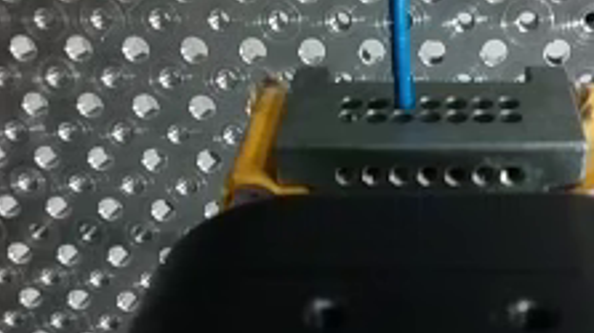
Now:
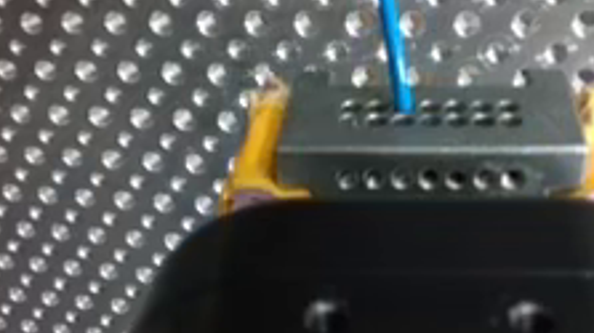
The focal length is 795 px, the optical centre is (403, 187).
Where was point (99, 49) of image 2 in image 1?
out of view
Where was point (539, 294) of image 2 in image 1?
on the gripper
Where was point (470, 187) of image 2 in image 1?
moved
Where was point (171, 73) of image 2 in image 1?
out of view
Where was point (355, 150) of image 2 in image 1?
moved
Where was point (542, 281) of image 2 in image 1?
on the gripper
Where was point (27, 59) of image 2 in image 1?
out of view
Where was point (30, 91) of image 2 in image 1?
out of view
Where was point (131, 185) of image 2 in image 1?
out of view
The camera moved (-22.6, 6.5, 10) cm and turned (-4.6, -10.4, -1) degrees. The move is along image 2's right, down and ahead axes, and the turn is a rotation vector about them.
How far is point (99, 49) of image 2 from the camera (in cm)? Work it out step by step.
Match in image 1: out of view, so can't triangulate
Depth by eye ≈ 32.5 cm
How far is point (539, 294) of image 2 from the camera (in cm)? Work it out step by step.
Match in image 1: it moves with the camera, so can't triangulate
Depth by eye ≈ 7.3 cm
